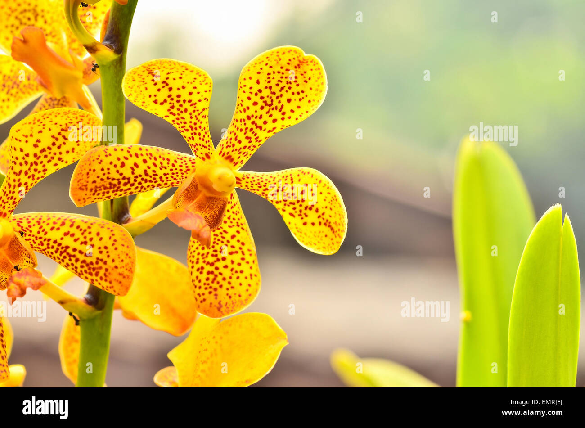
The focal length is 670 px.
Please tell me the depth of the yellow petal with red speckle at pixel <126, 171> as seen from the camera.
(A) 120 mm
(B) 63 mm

(A) 120 mm

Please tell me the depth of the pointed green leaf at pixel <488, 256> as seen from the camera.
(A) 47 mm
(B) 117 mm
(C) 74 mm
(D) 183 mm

(D) 183 mm

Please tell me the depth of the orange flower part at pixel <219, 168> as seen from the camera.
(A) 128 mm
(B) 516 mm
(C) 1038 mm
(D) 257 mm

(A) 128 mm

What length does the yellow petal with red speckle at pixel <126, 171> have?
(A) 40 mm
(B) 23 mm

(B) 23 mm

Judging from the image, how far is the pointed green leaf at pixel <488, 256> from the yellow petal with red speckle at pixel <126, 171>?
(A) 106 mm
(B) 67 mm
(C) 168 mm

(A) 106 mm

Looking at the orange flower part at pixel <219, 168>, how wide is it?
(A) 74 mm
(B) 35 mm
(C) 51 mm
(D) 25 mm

(C) 51 mm

